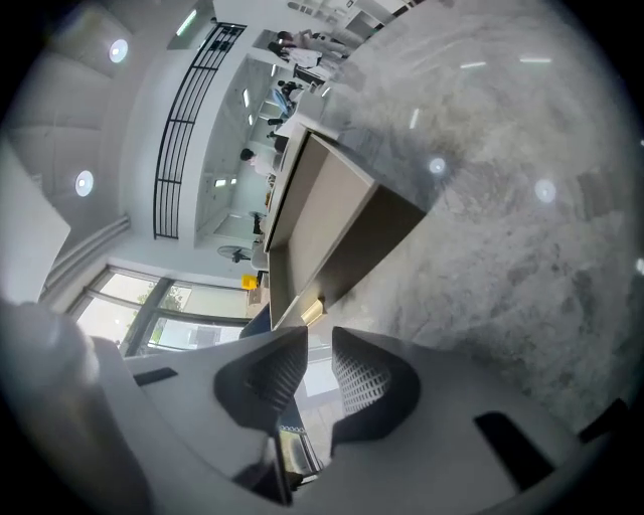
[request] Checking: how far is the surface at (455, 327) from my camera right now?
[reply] Close to 13.0 centimetres.
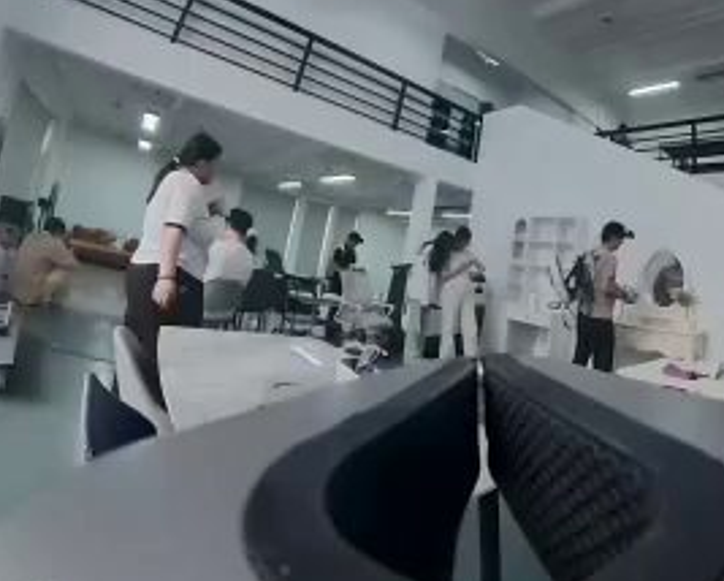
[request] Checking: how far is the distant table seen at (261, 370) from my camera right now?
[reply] Close to 131.3 centimetres.
